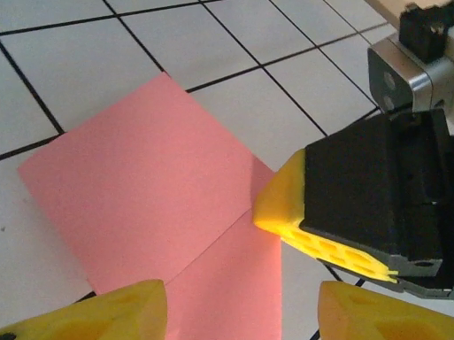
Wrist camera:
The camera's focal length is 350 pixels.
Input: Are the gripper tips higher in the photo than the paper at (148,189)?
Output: No.
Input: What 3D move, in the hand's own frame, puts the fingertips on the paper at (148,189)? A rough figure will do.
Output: Go 0.05 m left, 0.03 m down and 0.11 m forward.
